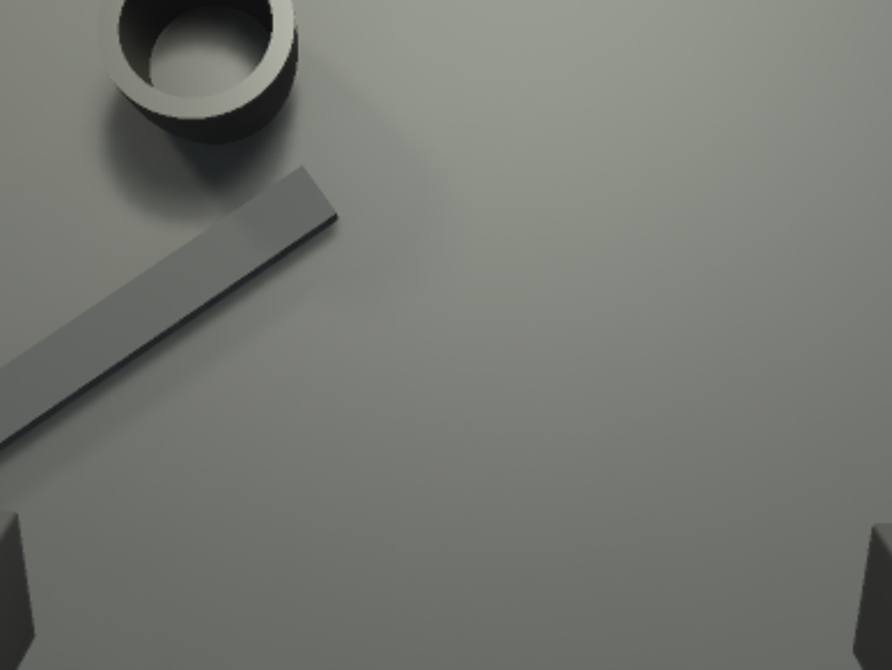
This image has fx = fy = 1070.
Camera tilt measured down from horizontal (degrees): 82°
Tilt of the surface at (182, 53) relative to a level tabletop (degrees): 0°
